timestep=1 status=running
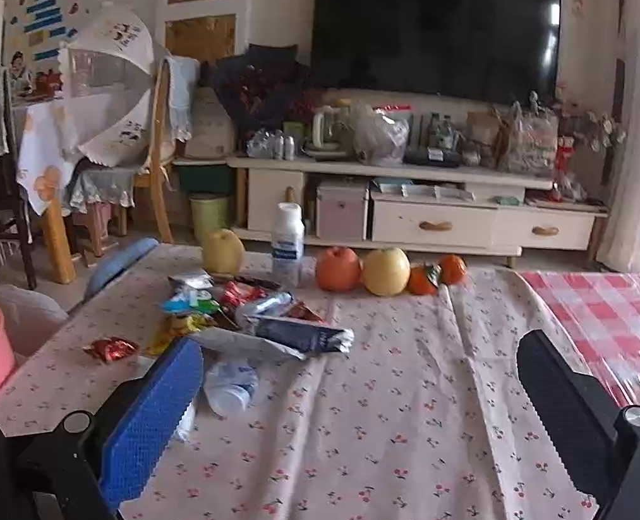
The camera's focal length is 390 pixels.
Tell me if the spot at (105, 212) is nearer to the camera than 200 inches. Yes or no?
yes
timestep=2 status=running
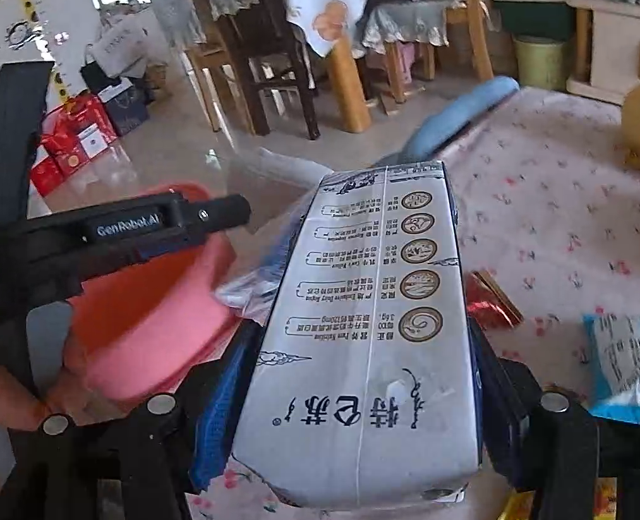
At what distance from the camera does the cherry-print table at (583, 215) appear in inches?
That's 9.8 inches.
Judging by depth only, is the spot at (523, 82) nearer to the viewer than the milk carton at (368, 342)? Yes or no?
no
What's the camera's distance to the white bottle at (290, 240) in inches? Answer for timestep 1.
Its depth is about 24.9 inches.
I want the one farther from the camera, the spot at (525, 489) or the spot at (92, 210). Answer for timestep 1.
Farther: the spot at (92, 210)
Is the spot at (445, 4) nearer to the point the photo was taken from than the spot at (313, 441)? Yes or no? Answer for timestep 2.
no
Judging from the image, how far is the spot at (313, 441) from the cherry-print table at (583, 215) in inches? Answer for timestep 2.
Best guess: 10.8 inches.
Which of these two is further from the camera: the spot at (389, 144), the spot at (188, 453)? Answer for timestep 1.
That's the spot at (389, 144).
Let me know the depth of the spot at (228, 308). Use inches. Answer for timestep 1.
About 21.4 inches from the camera.
